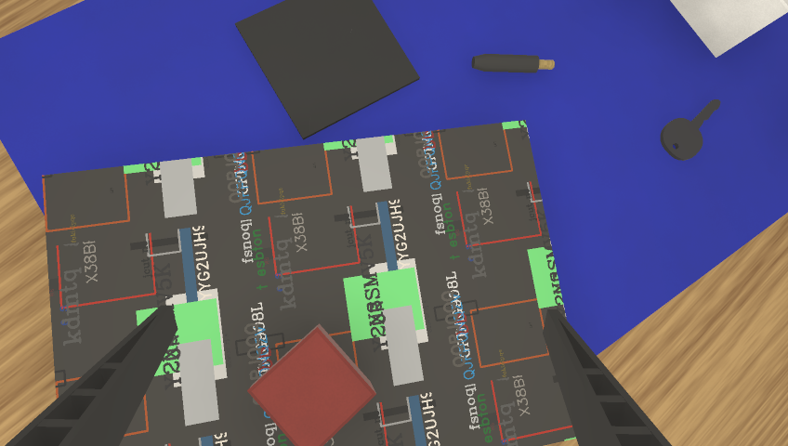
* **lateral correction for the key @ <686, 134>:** Right by 188 mm.
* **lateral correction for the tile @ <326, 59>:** Left by 31 mm.
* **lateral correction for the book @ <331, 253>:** Left by 22 mm.
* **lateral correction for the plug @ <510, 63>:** Right by 76 mm.
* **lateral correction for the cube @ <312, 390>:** Left by 23 mm.
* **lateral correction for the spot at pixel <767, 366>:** Right by 229 mm.
